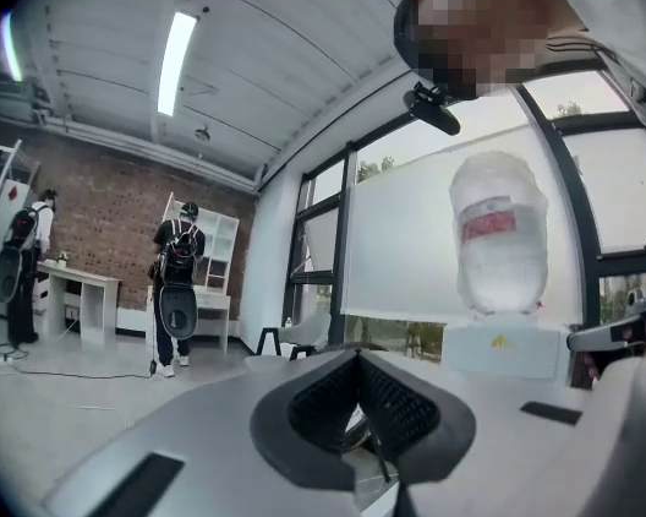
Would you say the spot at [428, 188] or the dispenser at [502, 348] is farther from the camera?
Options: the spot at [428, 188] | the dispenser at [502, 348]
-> the spot at [428, 188]
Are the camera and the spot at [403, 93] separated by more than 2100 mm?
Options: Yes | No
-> No
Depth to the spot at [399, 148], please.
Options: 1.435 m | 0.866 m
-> 1.435 m
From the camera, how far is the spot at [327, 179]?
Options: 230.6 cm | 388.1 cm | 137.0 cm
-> 230.6 cm
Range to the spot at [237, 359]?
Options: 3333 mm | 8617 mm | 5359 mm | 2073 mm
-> 2073 mm
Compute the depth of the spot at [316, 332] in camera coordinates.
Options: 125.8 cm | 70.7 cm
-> 125.8 cm
